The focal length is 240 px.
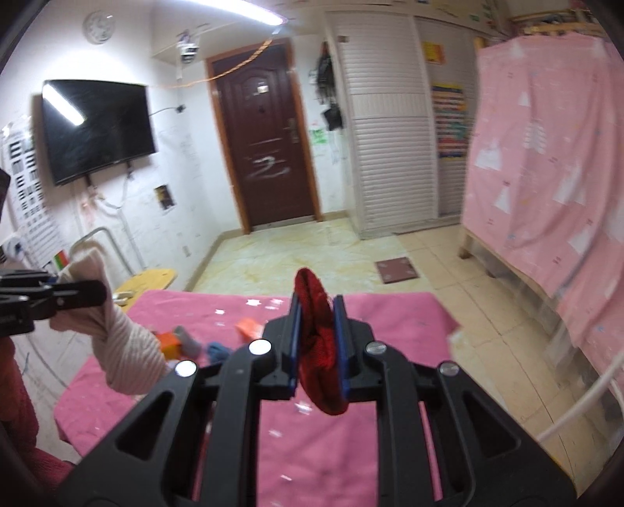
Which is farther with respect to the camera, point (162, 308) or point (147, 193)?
point (147, 193)

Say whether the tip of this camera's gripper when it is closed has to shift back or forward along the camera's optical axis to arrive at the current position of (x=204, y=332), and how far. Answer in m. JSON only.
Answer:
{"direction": "forward", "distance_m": 0.197}

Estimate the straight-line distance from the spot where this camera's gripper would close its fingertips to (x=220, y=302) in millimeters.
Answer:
314

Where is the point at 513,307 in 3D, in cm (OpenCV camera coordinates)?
(117.8, 36.7, 104.6)

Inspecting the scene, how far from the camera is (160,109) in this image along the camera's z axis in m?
1.463

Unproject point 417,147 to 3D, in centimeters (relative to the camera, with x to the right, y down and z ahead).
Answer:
(83.7, -82.2, 175.3)

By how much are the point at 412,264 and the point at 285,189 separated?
60.92 inches

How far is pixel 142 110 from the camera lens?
1.137 m

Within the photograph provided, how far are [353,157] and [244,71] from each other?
4.988ft

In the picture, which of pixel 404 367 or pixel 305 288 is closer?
pixel 404 367

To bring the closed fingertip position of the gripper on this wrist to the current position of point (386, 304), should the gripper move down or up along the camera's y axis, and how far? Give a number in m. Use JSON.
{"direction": "down", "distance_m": 0.045}

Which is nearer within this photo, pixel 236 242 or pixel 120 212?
pixel 120 212

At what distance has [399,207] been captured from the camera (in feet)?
6.535

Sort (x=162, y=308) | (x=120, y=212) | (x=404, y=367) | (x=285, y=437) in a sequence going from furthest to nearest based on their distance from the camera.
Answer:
(x=120, y=212) → (x=162, y=308) → (x=285, y=437) → (x=404, y=367)

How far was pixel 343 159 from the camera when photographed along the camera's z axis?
6.800 feet

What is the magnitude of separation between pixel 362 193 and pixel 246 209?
1.350m

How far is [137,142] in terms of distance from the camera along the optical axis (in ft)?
3.763

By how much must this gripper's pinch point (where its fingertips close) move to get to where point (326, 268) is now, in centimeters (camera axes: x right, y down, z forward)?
(7.7, 13.2, 169.4)

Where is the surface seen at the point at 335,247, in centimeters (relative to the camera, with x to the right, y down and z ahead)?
(16.8, 0.7, 209.5)

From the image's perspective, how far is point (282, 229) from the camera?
262.4 centimetres

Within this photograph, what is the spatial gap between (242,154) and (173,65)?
4.297ft

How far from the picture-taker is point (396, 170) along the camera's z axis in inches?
72.57

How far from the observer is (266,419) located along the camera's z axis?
19.8 cm

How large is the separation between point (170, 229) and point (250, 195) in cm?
108.1

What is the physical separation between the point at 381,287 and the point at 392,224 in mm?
769

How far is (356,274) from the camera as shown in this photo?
1681 mm

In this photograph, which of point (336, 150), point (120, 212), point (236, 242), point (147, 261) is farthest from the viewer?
point (236, 242)
